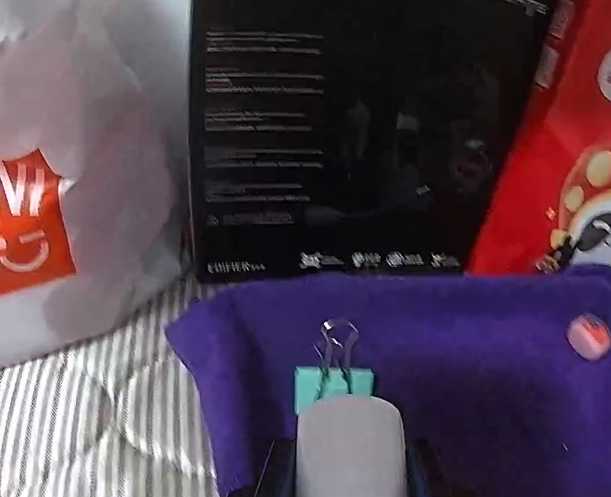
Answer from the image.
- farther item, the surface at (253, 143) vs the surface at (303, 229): The surface at (303, 229).
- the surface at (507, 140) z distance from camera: 27.5 cm.
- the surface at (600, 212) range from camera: 29.3 cm.
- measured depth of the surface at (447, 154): 27.8 cm.
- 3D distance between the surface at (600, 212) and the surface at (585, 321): 8.7 cm.
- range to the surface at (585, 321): 28.6 cm.
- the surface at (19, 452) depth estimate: 19.9 cm.
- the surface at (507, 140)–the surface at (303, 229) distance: 15.0 cm.
